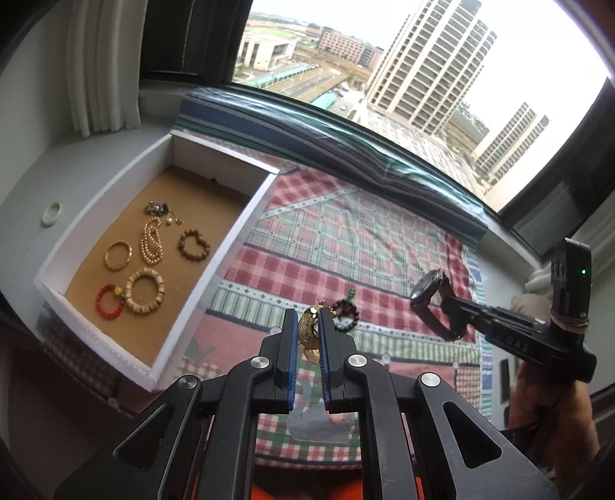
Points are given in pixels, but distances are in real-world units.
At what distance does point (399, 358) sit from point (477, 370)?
0.32 m

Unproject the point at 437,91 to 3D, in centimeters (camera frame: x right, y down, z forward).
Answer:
(44.2, -54.4, 56.1)

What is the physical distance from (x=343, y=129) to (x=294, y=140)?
0.518 feet

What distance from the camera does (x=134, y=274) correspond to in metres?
0.36

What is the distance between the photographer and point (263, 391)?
6.7 cm

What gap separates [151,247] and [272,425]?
40.3 centimetres

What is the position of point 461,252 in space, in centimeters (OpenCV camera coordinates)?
(57.4, -1.0, 73.8)

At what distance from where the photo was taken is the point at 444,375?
467mm

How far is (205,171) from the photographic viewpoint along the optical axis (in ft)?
1.74

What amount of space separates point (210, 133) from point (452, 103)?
0.82 meters

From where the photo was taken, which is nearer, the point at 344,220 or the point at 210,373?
the point at 210,373

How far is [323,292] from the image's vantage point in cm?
48.9

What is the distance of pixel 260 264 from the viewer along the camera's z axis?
0.48 meters

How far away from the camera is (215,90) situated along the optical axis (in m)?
0.59

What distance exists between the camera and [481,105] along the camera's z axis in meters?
0.54

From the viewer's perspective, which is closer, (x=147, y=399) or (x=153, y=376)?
(x=153, y=376)

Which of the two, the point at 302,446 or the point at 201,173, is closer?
the point at 302,446

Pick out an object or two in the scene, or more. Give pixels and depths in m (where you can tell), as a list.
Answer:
- small white ring (52, 214)
- plaid cloth (346, 231): 0.602 m
- green charm (346, 314): 0.479 m
- pearl strand (152, 240)
- curtain (100, 65)
- gold chain necklace (308, 332)
